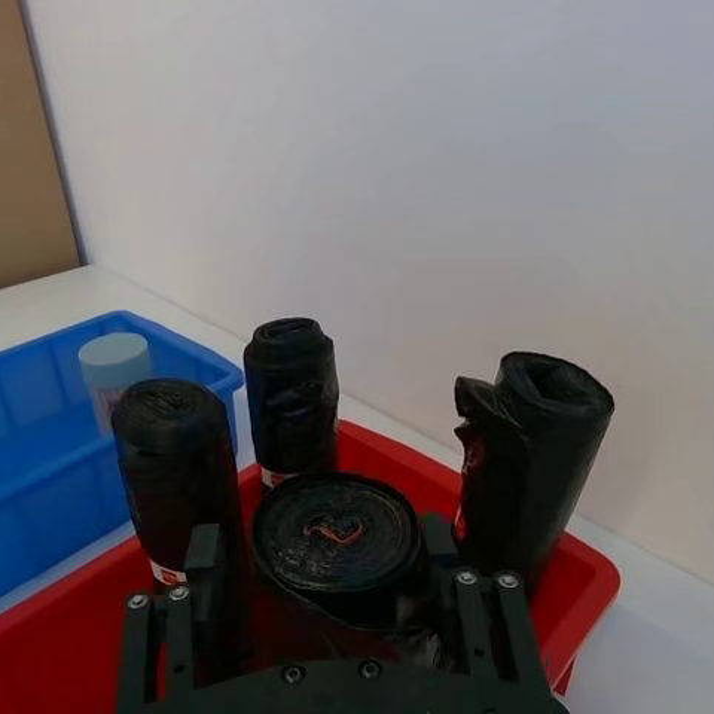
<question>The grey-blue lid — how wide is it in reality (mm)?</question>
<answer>48 mm</answer>
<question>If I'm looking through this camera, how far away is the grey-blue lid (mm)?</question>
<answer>417 mm</answer>
